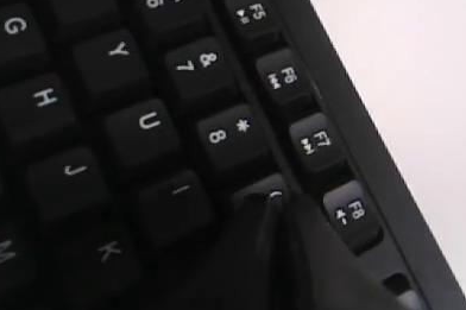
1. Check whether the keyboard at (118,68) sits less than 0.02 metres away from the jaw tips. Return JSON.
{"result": false}
